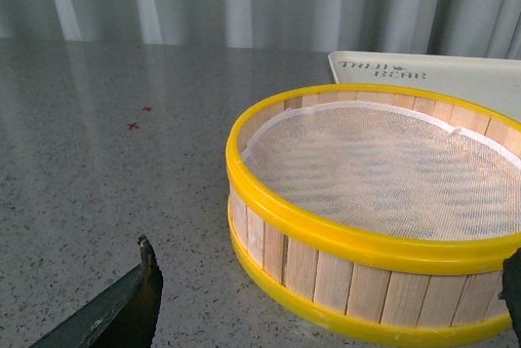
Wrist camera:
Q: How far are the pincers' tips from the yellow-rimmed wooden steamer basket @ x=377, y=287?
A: The gap is 9.8 cm.
